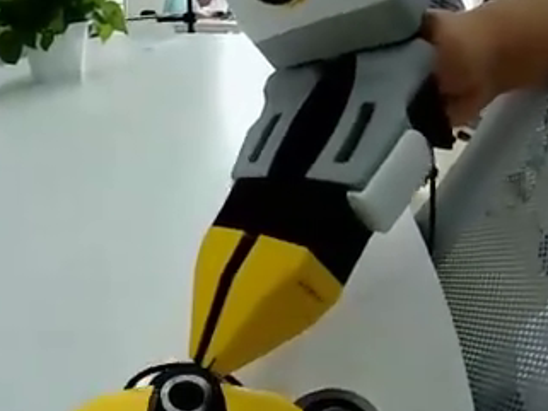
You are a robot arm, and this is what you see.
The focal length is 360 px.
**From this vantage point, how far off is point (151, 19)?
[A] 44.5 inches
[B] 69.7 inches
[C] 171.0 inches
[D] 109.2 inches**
B

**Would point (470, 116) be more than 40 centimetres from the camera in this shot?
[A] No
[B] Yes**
A

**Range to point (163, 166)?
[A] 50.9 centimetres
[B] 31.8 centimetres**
B

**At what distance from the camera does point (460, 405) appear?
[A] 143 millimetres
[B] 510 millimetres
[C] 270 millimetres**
A

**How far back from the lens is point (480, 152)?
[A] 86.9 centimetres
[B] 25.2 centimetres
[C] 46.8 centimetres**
B

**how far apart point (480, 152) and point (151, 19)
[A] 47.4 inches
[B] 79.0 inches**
B

